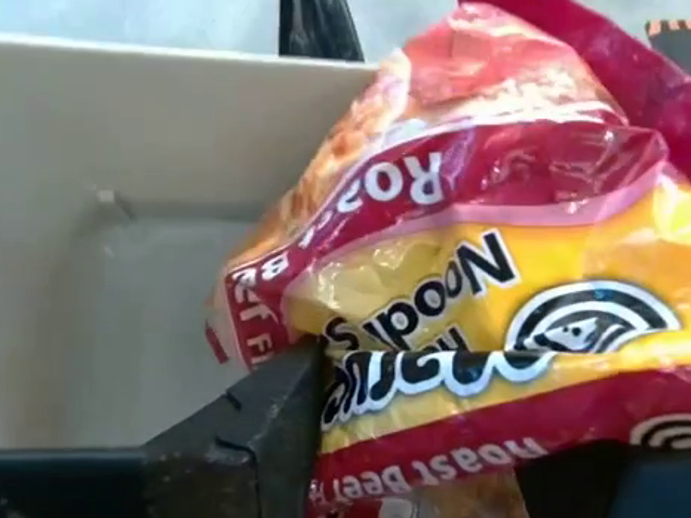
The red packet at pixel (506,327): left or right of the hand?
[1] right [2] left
1
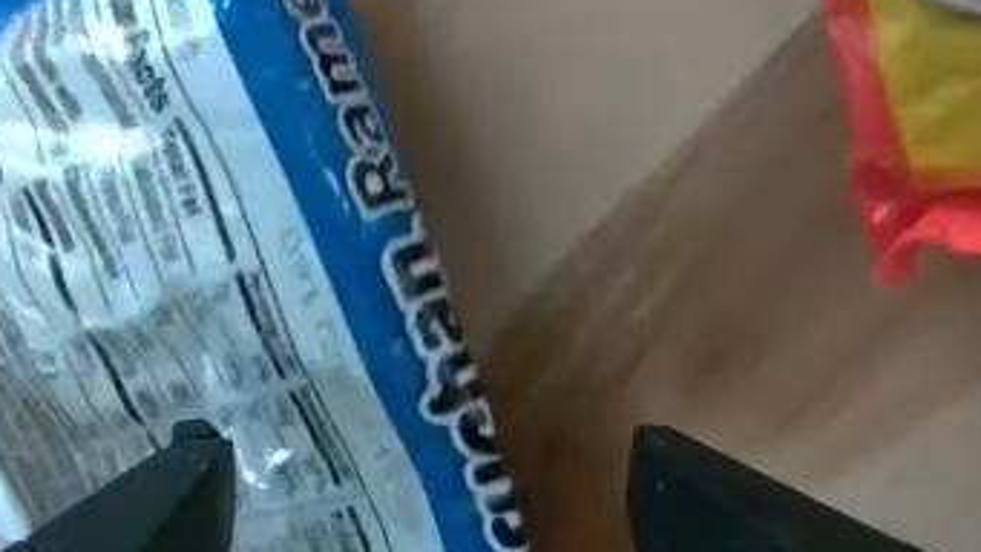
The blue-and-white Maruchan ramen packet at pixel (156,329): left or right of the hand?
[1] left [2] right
1
